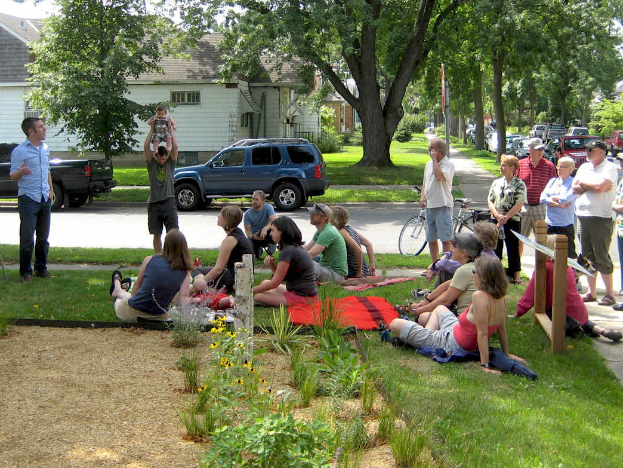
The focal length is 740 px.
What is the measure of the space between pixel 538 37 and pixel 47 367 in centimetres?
2002

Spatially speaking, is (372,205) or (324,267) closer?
(324,267)

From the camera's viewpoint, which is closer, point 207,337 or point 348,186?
point 207,337

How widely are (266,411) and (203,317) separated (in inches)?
119

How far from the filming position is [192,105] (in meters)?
34.1

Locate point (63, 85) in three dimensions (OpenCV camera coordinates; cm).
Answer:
(-792, -475, 2383)

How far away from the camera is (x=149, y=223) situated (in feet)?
33.4

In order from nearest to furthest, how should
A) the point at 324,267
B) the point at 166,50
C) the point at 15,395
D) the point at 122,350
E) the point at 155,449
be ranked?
the point at 155,449
the point at 15,395
the point at 122,350
the point at 324,267
the point at 166,50

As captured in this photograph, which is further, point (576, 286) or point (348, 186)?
point (348, 186)

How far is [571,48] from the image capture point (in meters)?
23.9

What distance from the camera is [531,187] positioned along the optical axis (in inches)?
380

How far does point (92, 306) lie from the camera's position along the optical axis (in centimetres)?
833

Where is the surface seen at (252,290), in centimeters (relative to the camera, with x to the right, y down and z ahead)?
(-44, 42, 547)

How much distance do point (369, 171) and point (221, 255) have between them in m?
19.7

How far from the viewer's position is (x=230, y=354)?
500 centimetres

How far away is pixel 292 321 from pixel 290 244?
3.21ft

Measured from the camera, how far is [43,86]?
82.7 ft

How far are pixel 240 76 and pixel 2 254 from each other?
24.1 m

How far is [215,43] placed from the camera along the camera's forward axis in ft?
111

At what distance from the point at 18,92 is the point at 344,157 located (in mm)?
17239

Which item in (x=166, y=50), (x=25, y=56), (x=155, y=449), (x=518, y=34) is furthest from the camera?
(x=25, y=56)

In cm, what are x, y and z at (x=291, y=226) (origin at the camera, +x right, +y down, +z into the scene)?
(-21, -8, 799)

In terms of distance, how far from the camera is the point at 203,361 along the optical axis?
20.3 ft
